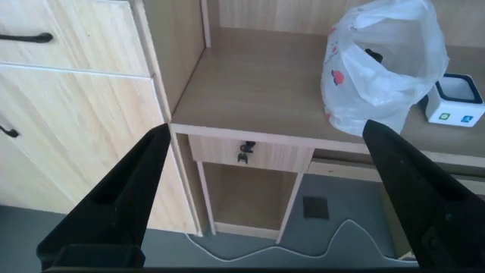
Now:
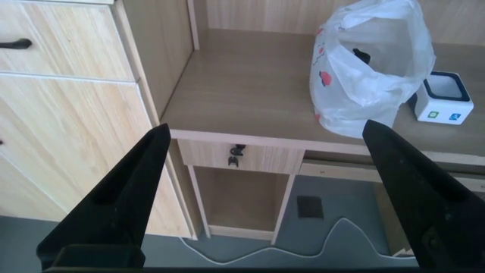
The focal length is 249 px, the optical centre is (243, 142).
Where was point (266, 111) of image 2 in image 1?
[276, 109]
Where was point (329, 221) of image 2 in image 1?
[334, 222]
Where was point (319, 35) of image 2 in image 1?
[331, 34]
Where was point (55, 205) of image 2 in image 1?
[66, 197]
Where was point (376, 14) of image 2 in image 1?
[389, 15]
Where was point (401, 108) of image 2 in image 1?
[412, 109]
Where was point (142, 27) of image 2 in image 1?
[159, 23]
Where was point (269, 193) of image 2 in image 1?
[275, 192]
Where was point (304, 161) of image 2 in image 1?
[313, 159]
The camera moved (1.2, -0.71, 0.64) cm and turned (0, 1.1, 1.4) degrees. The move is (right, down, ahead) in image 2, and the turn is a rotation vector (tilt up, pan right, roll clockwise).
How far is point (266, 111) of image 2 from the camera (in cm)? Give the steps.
Match in image 1: (276, 109)
Lens distortion: small
Without the rotation = (276, 109) rotated by (0, -1.1, -1.4) degrees = (270, 108)
Shift in x = 270 - 266 = 4 px, too small to triangulate
Depth by eye: about 56.2 cm
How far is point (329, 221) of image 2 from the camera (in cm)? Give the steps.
Match in image 1: (334, 222)
Lens distortion: small
Without the rotation = (334, 222) rotated by (0, -1.1, -1.4) degrees = (331, 219)
Shift in x = 331 - 329 = 2 px, too small to triangulate
Depth by eye: about 109.1 cm
